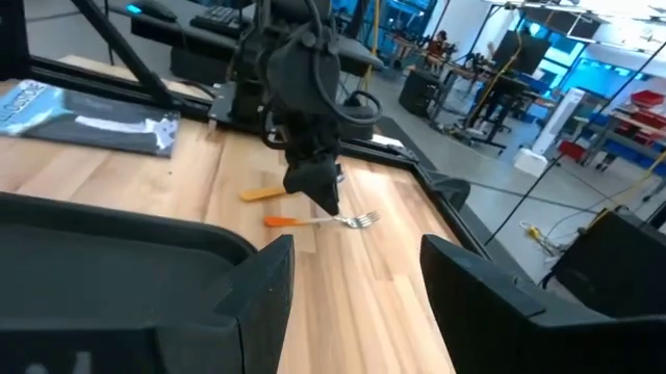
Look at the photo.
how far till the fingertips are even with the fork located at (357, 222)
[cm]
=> Approximately 34.7cm
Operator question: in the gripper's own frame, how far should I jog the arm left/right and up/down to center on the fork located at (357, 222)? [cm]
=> 2.8cm to the right / 16.2cm down
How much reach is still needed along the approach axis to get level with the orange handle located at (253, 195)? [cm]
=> Approximately 33.2cm
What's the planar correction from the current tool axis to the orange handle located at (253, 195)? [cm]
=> 11.6cm to the left / 11.4cm down
